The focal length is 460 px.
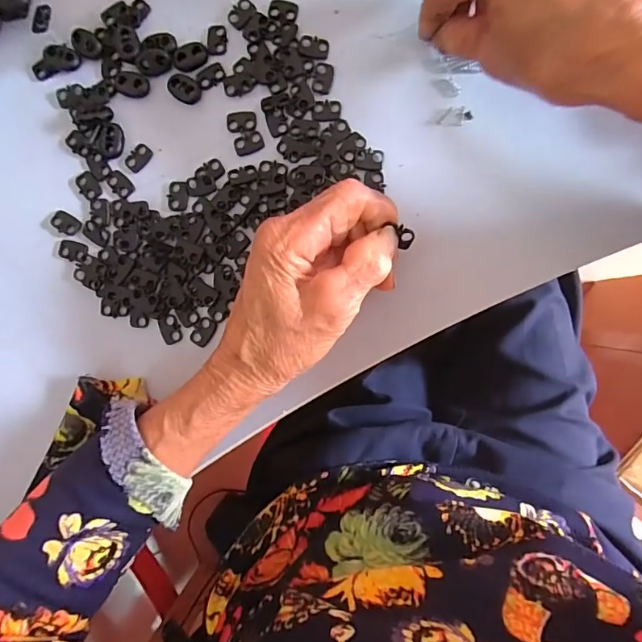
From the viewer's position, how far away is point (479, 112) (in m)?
0.269

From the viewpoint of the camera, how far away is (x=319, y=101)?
0.279m

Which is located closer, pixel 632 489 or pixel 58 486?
pixel 58 486

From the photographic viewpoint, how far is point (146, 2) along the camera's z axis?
289 millimetres

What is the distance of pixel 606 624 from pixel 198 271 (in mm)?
298

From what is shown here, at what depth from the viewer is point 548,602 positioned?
258 mm

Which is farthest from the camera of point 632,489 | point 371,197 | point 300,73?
point 632,489

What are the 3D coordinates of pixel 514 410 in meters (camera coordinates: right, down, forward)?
(0.168, 0.078, 0.395)

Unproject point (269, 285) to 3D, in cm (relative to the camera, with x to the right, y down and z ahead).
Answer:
(-2.4, -1.7, 21.7)

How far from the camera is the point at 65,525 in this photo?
233mm

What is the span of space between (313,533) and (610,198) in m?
0.298

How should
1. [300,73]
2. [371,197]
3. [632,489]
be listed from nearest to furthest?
1. [371,197]
2. [300,73]
3. [632,489]

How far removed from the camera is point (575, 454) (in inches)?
15.41

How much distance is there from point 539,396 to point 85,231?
37.5cm

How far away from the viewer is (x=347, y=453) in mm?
378

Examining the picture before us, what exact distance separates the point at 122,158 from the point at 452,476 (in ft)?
1.103

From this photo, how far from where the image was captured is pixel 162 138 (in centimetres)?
29.0

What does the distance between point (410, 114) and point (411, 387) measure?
250mm

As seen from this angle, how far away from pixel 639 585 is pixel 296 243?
0.906ft

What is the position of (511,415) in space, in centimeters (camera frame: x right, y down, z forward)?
(16.4, 8.2, 39.3)

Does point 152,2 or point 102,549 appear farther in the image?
point 152,2

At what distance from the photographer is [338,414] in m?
0.414

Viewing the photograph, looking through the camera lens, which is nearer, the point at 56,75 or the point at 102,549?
the point at 102,549
